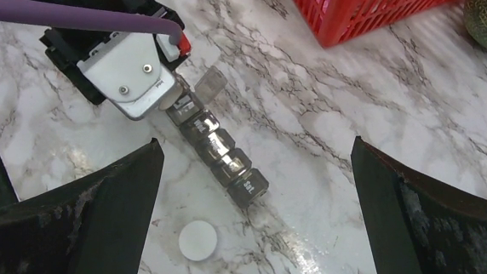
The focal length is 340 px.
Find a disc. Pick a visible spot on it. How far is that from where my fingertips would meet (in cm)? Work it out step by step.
Where the fingertips would meet: at (255, 151), depth: about 14.9 cm
Disc: at (197, 241), depth: about 33.7 cm
Forward = object depth - fingertip depth = 33.7 - 14.9 = 18.8 cm
Right of the fingertips: about -6.7 cm
Down from the fingertips: about 11.6 cm
Total distance = sqrt(forward^2 + right^2 + down^2) = sqrt(18.8^2 + (-6.7)^2 + 11.6^2) = 23.1 cm
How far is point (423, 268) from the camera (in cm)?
8.3
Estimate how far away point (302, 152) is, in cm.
39.0
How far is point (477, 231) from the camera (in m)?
0.061
